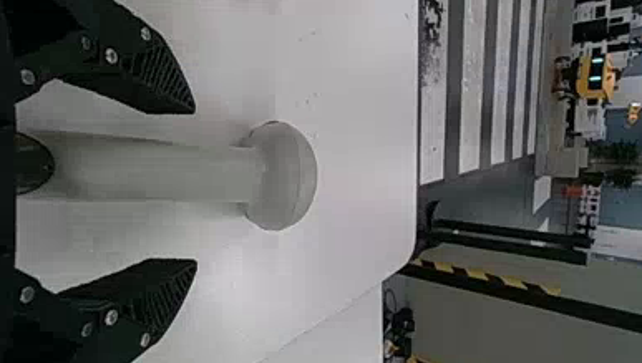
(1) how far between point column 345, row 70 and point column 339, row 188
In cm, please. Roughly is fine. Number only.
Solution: 12
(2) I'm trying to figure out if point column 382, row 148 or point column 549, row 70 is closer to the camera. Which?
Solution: point column 382, row 148
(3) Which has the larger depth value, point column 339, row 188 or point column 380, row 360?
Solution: point column 380, row 360
